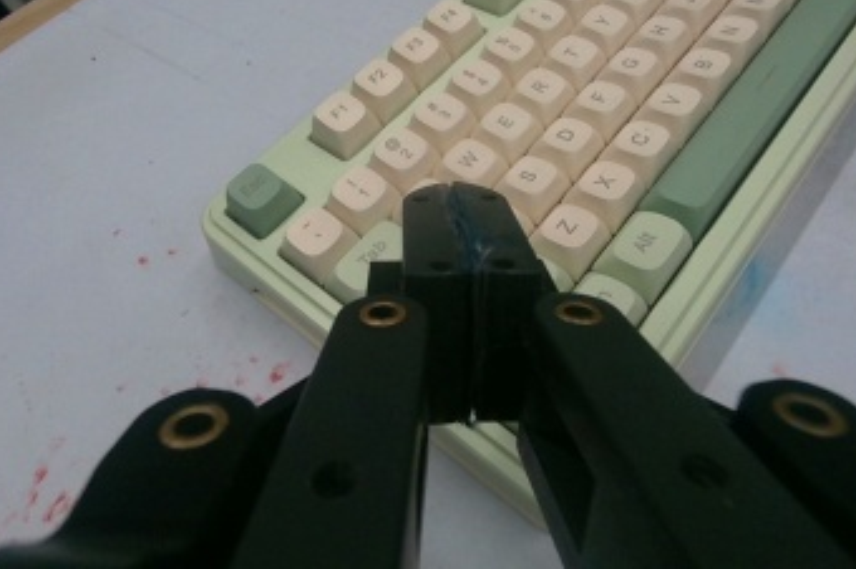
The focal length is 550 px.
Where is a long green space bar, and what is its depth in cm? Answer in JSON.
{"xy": [688, 195], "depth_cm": 14.6}
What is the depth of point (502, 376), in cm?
8.8
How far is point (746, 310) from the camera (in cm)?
15.5
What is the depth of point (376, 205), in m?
0.160
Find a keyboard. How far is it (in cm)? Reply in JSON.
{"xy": [618, 91], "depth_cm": 16.9}
